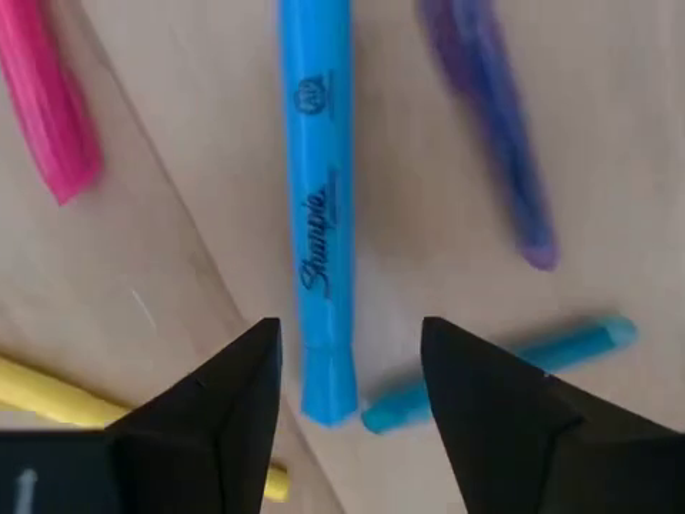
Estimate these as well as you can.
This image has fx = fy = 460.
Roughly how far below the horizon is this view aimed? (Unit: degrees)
72
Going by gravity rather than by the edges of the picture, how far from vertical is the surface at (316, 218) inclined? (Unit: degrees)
86
